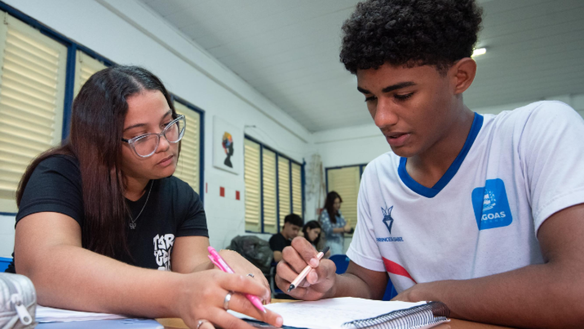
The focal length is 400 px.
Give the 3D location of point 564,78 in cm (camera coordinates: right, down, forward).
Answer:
(420, -133, 623)

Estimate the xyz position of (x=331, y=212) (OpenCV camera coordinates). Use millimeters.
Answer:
(671, 806, 6844)

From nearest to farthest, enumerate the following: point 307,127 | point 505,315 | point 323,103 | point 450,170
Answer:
point 505,315
point 450,170
point 323,103
point 307,127

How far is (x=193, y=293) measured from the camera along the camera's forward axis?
0.60 metres

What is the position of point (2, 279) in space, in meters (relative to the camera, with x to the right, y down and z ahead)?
(-0.37, 0.15, 0.52)

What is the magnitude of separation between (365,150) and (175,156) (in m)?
7.02

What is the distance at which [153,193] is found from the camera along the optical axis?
52.3 inches

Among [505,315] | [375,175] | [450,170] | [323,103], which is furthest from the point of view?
[323,103]

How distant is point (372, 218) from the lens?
4.14 feet

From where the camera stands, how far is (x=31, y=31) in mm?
2955

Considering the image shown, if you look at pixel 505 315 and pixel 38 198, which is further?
pixel 38 198

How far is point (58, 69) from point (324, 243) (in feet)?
15.3

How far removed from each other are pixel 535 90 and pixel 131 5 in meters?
6.19

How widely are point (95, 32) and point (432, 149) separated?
330 cm

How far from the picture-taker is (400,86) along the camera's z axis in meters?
1.02

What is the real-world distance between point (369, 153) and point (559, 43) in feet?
12.1

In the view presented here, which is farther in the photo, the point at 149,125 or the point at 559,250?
the point at 149,125

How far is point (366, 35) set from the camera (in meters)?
1.07

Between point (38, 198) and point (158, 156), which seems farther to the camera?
point (158, 156)

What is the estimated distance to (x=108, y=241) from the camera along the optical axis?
3.55 feet

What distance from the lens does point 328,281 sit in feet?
3.20

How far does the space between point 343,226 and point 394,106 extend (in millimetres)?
5916

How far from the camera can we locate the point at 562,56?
18.2ft
